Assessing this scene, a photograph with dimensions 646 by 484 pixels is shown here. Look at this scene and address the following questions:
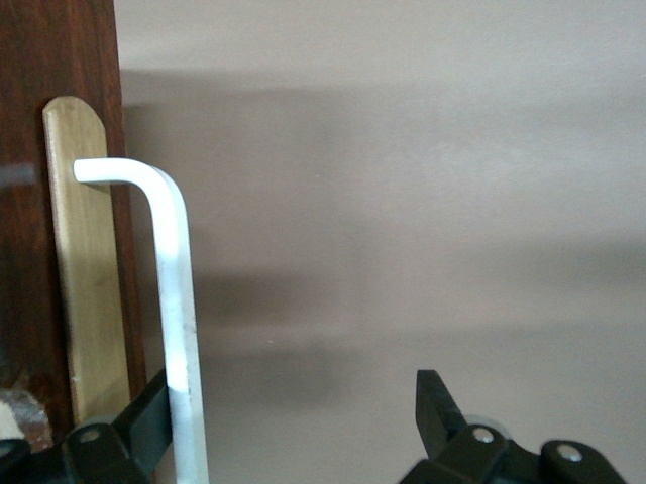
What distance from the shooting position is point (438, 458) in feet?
0.307

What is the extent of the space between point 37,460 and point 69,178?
87 millimetres

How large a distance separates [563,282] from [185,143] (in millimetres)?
279

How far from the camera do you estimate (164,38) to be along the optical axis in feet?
0.882

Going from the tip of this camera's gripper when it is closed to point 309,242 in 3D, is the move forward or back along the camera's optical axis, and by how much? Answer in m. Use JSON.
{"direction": "forward", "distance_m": 0.109}

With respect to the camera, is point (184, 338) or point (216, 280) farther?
point (216, 280)

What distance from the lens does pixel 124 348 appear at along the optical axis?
164mm

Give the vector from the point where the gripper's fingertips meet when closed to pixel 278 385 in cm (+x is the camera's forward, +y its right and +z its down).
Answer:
(11.7, -2.4, 3.8)

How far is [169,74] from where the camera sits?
270mm

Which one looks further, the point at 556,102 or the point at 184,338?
the point at 556,102

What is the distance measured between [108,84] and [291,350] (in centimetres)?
19.6

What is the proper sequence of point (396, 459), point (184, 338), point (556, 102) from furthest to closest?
point (396, 459), point (556, 102), point (184, 338)

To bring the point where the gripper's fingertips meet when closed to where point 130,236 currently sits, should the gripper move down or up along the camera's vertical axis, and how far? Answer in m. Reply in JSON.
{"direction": "up", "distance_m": 0.067}

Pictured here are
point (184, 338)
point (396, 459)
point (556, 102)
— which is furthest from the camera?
point (396, 459)

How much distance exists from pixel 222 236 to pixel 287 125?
8.9cm

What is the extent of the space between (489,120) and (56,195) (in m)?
0.248

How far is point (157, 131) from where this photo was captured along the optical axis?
0.898ft

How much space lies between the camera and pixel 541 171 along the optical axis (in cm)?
26.1

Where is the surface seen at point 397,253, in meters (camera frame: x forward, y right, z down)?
(0.270, 0.049, 0.005)

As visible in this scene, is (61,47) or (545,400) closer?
(61,47)

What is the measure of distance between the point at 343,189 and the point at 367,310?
8.6cm

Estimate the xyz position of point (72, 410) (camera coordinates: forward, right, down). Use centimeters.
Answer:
(13.4, -8.8, 5.7)

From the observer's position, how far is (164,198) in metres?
0.130

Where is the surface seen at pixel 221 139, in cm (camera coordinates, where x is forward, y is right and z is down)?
(27.2, -7.3, -7.4)

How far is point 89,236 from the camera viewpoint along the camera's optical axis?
0.461 ft

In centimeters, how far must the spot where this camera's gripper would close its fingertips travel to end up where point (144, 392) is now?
6.2

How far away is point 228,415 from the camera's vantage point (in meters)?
0.285
